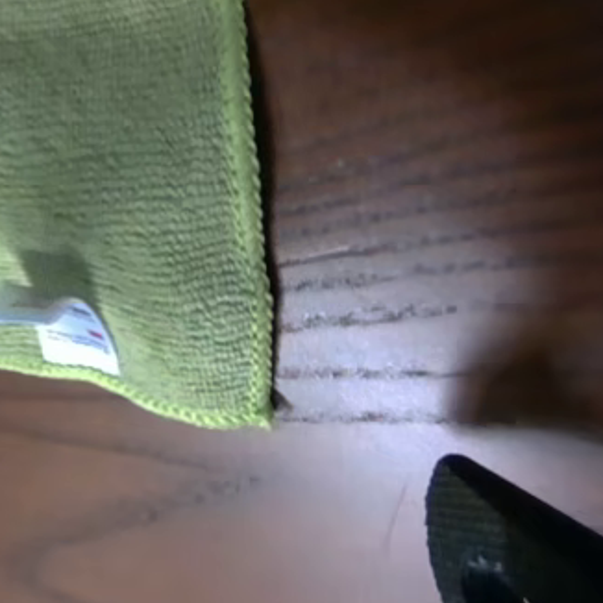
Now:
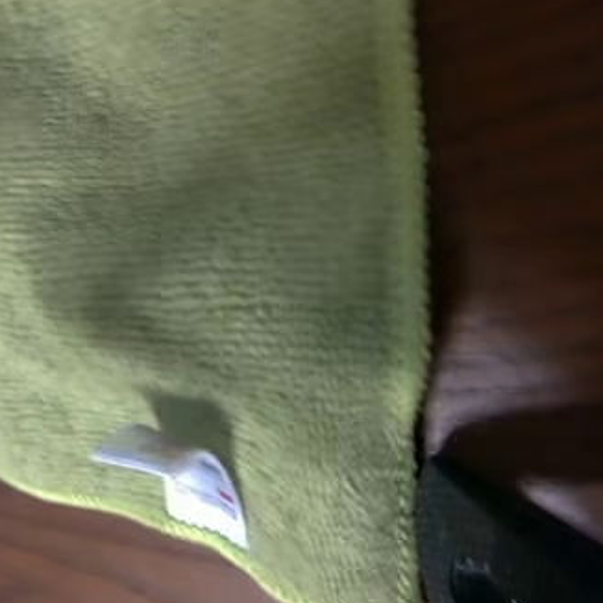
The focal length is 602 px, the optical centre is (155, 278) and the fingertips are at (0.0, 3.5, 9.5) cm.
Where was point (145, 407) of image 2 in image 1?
[12, 262]
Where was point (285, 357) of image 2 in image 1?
[138, 199]
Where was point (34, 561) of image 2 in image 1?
out of view
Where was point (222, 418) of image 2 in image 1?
[83, 268]
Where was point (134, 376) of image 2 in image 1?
out of view
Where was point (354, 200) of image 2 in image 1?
[185, 45]
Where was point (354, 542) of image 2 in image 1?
[216, 362]
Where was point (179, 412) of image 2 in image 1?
[44, 264]
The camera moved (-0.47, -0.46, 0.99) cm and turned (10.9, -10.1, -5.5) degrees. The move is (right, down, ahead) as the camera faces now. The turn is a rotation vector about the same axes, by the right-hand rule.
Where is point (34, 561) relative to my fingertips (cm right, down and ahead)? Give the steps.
Same point in image 1: out of view, so can't triangulate
Estimated depth ≈ 16.7 cm
Right of the camera = (x - centre x) * depth / focal length = (34 - 155) * 16.7 / 602 = -3.4 cm
Down from the camera = (y - centre y) * depth / focal length = (561 - 278) * 16.7 / 602 = 7.9 cm
From the fingertips = (right, down, depth) - fingertips = (-3.4, 7.9, 16.7) - (0.0, 3.5, 9.5) = (-3.4, 4.4, 7.2) cm
Would the fingertips close on that exact spot? no
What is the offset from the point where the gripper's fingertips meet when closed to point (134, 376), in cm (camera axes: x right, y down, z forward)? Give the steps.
Same point in image 1: out of view, so can't triangulate
Estimated depth ≈ 12.6 cm
Right of the camera = (x - centre x) * depth / focal length = (134 - 155) * 12.6 / 602 = -0.4 cm
Down from the camera = (y - centre y) * depth / focal length = (376 - 278) * 12.6 / 602 = 2.1 cm
From the fingertips = (right, down, depth) - fingertips = (-0.4, 2.1, 12.6) - (0.0, 3.5, 9.5) = (-0.4, -1.4, 3.1) cm
Would the fingertips close on that exact spot? no
